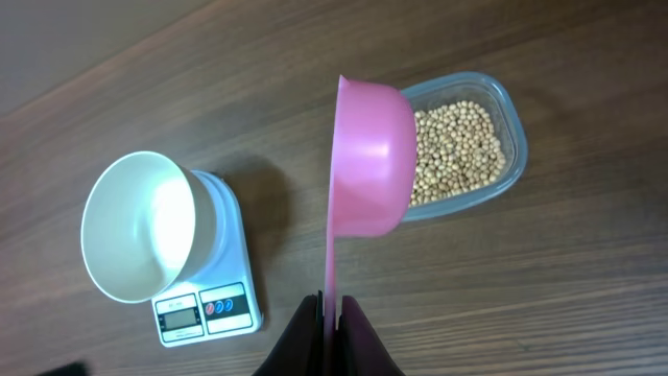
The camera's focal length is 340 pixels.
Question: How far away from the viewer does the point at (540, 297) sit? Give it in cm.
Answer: 32.3 centimeters

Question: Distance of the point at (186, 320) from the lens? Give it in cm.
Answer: 43.2 centimeters

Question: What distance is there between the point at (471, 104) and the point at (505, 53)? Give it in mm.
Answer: 88 millimeters

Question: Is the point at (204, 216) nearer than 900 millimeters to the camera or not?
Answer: Yep

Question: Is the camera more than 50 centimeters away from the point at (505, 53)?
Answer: Nope

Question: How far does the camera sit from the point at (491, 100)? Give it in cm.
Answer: 30.8 centimeters

